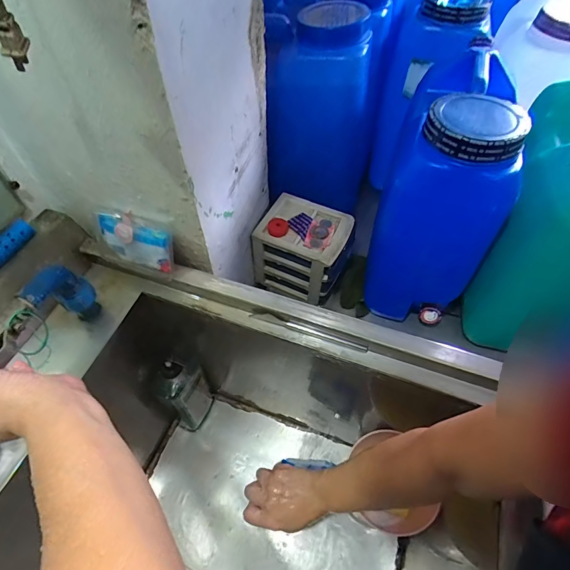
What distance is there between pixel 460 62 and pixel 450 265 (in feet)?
1.059

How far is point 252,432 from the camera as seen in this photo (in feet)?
2.643

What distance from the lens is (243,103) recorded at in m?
0.523

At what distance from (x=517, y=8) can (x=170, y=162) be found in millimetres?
832

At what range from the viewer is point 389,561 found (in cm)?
67.6

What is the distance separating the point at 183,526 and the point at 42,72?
2.428ft

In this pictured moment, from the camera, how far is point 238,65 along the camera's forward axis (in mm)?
481

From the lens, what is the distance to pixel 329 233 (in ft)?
2.357

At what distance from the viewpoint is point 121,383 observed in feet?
2.527

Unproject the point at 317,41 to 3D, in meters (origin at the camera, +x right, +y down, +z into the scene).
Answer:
(0.054, -0.400, 0.618)

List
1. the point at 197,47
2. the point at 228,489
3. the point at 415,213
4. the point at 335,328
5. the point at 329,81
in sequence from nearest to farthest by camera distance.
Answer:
the point at 197,47 → the point at 335,328 → the point at 415,213 → the point at 329,81 → the point at 228,489

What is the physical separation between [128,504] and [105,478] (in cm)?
2.3

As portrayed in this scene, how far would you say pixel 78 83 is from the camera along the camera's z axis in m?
0.381

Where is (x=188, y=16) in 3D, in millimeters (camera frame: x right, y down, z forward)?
(-91, -251, 353)

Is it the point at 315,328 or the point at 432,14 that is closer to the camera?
the point at 315,328

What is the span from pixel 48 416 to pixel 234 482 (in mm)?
564

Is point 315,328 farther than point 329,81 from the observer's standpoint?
No

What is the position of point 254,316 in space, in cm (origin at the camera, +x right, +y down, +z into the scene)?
(-4.3, 4.5, 53.2)

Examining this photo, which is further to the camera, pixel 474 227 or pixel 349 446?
pixel 349 446

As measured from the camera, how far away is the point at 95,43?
33.9cm

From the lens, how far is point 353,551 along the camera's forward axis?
688 mm

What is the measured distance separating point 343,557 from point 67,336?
1.998ft

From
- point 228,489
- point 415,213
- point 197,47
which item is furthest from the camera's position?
point 228,489
